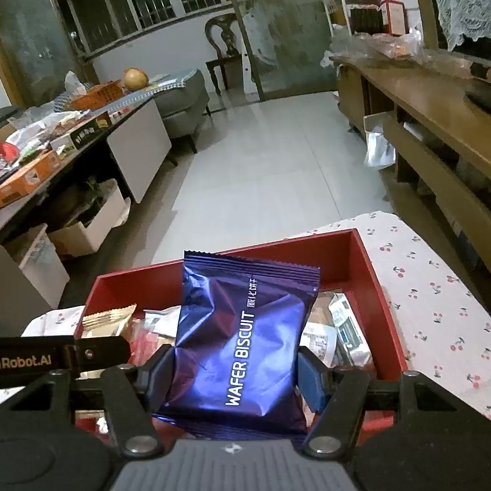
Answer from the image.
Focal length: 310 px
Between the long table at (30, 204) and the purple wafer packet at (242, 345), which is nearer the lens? the purple wafer packet
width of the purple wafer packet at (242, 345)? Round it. 6 cm
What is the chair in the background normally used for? Sitting on
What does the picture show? A gripper holds a shiny blue-purple wafer biscuit packet over a red box of packaged items, with a cluttered living room behind it.
